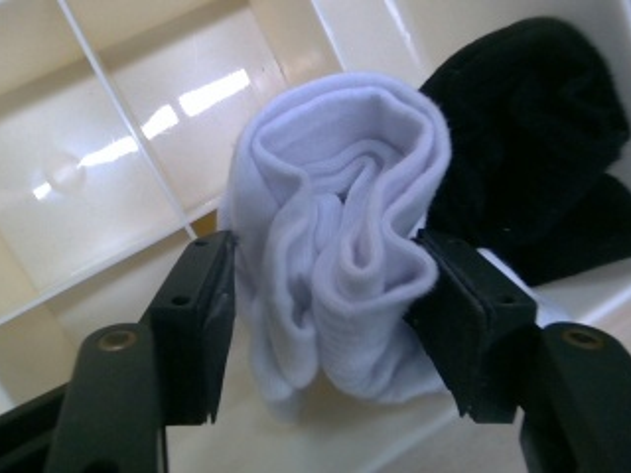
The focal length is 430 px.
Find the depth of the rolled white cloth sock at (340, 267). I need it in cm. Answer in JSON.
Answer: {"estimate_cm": 8.1}
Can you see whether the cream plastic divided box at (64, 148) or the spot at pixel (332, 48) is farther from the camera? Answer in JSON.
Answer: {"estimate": "spot at pixel (332, 48)"}
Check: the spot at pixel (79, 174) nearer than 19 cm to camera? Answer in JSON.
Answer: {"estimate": true}
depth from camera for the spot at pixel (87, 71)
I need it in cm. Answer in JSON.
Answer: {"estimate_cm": 13.6}
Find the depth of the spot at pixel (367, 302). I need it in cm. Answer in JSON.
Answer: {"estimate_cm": 8.1}
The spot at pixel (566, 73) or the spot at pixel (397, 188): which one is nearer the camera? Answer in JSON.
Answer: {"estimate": "spot at pixel (397, 188)"}
